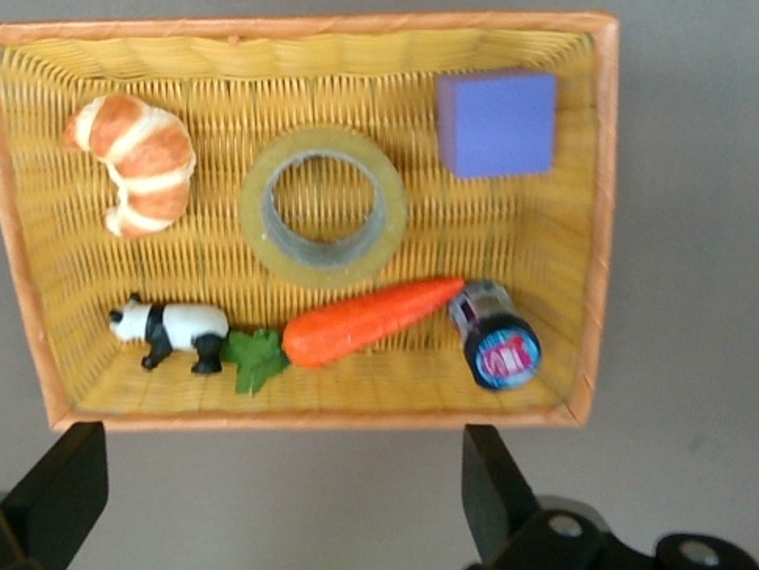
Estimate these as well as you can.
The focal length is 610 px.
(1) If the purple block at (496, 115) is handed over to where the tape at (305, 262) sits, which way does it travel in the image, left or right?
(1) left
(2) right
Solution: (1) left
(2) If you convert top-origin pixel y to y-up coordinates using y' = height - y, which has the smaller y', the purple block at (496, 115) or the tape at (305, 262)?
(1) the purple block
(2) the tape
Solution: (2) the tape
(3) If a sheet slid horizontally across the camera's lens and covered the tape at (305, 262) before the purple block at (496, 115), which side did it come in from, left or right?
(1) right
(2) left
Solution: (2) left
